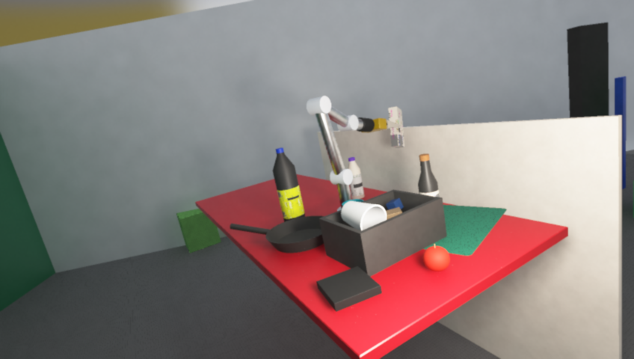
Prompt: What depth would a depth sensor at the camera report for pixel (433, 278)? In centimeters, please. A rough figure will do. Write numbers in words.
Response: seventy-nine centimetres

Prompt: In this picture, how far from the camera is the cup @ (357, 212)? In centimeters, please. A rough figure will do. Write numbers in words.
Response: ninety centimetres

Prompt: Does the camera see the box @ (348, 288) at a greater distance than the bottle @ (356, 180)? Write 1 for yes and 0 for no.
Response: 0

